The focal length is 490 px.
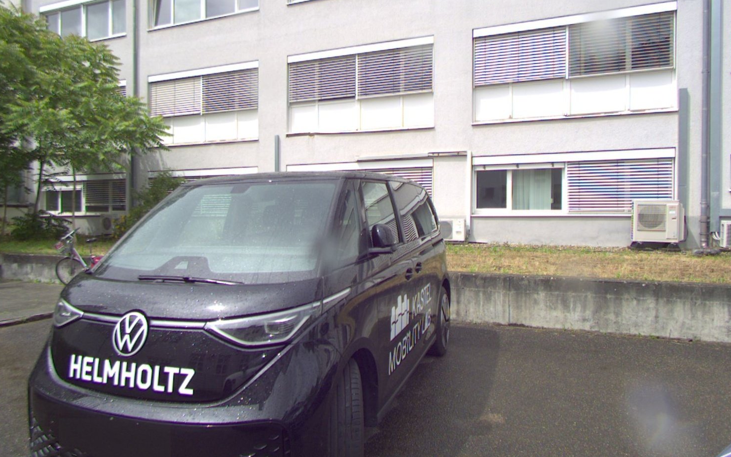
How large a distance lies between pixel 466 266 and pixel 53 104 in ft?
35.6

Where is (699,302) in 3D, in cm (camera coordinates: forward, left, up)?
(630, -403, -86)

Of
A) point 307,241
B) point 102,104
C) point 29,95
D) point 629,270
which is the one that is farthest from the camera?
point 102,104

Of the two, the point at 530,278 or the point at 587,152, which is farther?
the point at 587,152

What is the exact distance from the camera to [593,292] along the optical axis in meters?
6.65

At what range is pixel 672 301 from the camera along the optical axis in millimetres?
6375

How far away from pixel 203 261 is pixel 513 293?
202 inches

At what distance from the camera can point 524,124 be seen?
39.6 feet

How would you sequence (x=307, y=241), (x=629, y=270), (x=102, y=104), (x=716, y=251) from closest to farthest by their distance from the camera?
1. (x=307, y=241)
2. (x=629, y=270)
3. (x=716, y=251)
4. (x=102, y=104)

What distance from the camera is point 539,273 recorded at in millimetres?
6896

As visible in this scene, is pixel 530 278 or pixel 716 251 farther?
pixel 716 251

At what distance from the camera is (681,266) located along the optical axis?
25.0ft

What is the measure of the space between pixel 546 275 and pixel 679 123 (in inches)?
261

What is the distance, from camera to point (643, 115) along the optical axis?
1127cm

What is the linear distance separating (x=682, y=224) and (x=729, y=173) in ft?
4.71

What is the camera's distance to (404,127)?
512 inches

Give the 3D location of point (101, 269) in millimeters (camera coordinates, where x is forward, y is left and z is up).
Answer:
(3019, 1680, -249)

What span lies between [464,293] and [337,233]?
455 centimetres

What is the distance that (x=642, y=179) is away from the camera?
37.4 feet

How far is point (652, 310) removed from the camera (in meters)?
6.43

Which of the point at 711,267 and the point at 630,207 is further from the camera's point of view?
the point at 630,207

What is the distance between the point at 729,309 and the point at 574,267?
6.13ft

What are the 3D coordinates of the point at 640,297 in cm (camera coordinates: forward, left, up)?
(648, -344, -83)
